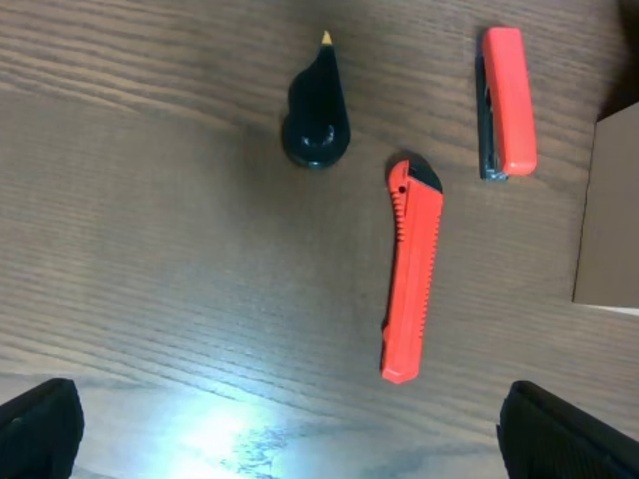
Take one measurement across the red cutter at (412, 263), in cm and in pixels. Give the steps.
True size ~ 15.0 cm
Opposite edges: (409, 380), (416, 157)
Apparent size = sqrt((416 - 409)**2 + (380 - 157)**2) = 223 px
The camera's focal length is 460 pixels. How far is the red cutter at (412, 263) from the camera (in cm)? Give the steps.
Distance from the camera = focal length * true size / apparent size = 460 * 15.0 / 223 = 30.9 cm
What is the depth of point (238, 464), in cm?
30.3
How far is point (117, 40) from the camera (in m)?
0.324
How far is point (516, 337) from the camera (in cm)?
31.7
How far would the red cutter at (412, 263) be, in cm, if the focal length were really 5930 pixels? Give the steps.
Distance from the camera = focal length * true size / apparent size = 5930 * 15.0 / 223 = 398.9 cm
